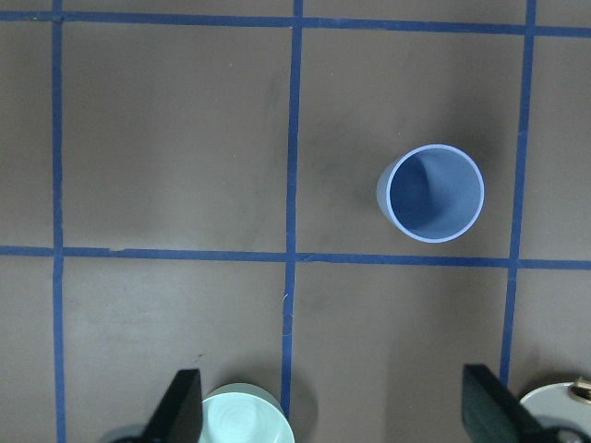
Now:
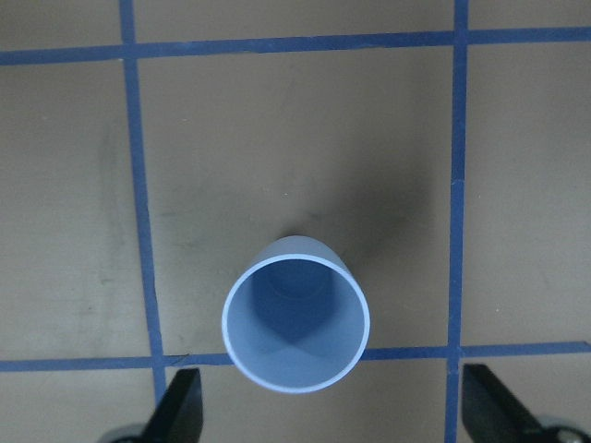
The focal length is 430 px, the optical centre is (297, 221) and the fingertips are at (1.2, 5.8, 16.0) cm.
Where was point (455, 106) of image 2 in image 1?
[524, 78]
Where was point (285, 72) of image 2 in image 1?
[406, 45]
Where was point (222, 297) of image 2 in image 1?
[344, 210]
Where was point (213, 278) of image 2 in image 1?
[339, 195]
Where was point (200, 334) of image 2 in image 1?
[324, 238]
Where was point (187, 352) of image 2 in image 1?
[314, 250]
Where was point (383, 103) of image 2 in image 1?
[473, 72]
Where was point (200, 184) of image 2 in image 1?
[338, 121]
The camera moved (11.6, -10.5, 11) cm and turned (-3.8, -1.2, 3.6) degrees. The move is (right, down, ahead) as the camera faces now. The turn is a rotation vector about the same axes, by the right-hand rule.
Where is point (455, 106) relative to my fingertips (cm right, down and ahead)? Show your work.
Match in image 1: (524, 78)
Lens distortion: small
Without the rotation = (524, 78) rotated by (3.8, 1.2, -3.6) degrees = (531, 29)
Shift in y = 29 - 106 = -77 px
Pixels from centre = 29 - 221 = -192 px
Depth = (focal length × move down - pixels from centre × move ahead) / shift = (430 × (-10.5) - (-192) × 11) / (-77) = (-4515 - (-2112)) / (-77) = -2403 / (-77) = 31.2 cm
Right of the camera = (x - centre x) × depth / focal length = (455 - 297) × 31.2 / 430 = 11.5 cm
Down from the camera = (y - centre y) × depth / focal length = (106 - 221) × 31.2 / 430 = -8.3 cm
From the fingertips = (right, down, depth) - fingertips = (11.5, -8.3, 31.2) - (1.2, 5.8, 16.0) = (10.3, -14.1, 15.2) cm
Between the fingers? no
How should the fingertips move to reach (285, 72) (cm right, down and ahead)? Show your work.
Match in image 1: (406, 45)
Lens distortion: small
Without the rotation = (406, 45) rotated by (3.8, 1.2, -3.6) degrees = (407, 3)
Shift in x = 407 - 285 = 122 px
Pixels from centre = 407 - 297 = 110 px
Depth = (focal length × move right - pixels from centre × move ahead) / shift = (430 × 11.6 - 110 × 11) / 122 = (4988 - 1210) / 122 = 3778 / 122 = 31.0 cm
Right of the camera = (x - centre x) × depth / focal length = (285 - 297) × 31.0 / 430 = -0.9 cm
Down from the camera = (y - centre y) × depth / focal length = (72 - 221) × 31.0 / 430 = -10.7 cm
From the fingertips = (right, down, depth) - fingertips = (-0.9, -10.7, 31.0) - (1.2, 5.8, 16.0) = (-2.1, -16.5, 15.0) cm
Between the fingers? no
